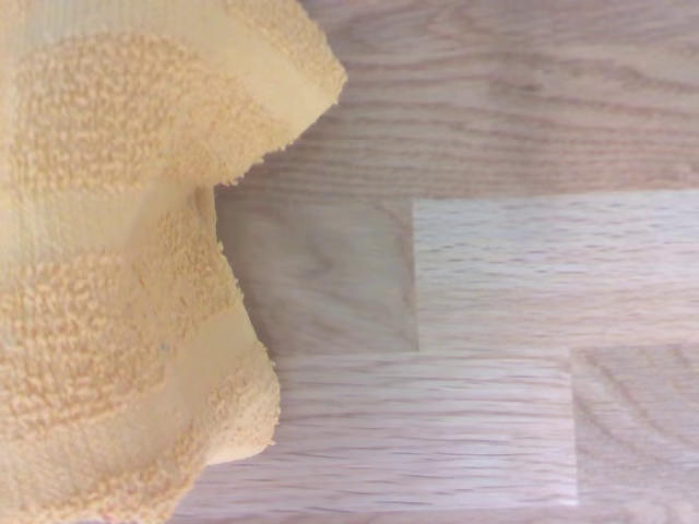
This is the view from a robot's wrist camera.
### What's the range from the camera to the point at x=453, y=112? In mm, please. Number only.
225

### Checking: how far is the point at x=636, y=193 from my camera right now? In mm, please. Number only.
226

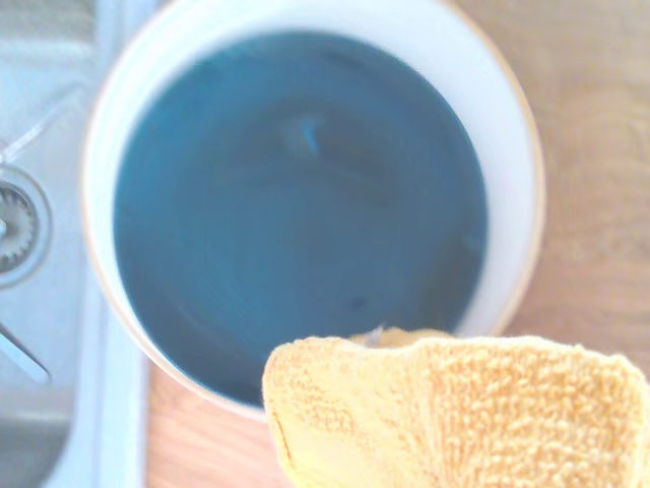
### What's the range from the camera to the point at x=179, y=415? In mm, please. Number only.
367

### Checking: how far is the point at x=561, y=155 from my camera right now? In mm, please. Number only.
361

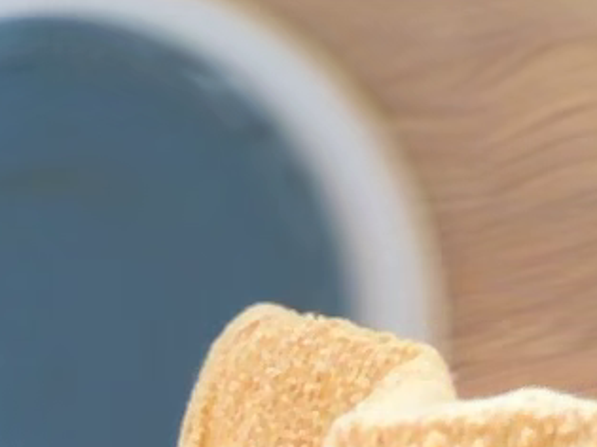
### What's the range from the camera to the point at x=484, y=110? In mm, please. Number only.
385

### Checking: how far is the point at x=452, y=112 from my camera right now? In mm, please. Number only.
386

